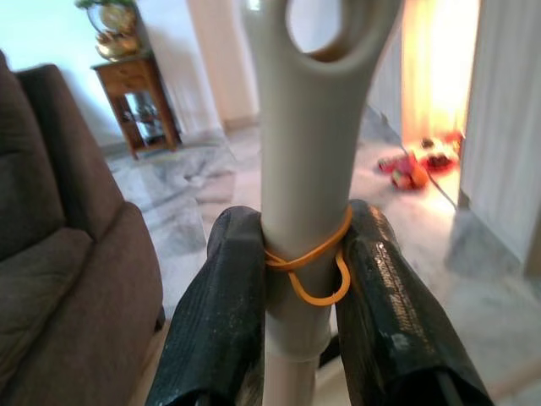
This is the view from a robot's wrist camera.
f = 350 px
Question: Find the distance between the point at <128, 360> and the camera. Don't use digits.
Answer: Eighty-one centimetres.

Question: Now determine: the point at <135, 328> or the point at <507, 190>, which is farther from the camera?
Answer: The point at <507, 190>.

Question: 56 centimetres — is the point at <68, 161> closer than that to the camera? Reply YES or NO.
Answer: NO.

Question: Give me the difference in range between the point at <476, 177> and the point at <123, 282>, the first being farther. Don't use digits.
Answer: Thirty-seven centimetres.

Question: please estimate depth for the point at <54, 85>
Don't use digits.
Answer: Eighty centimetres.

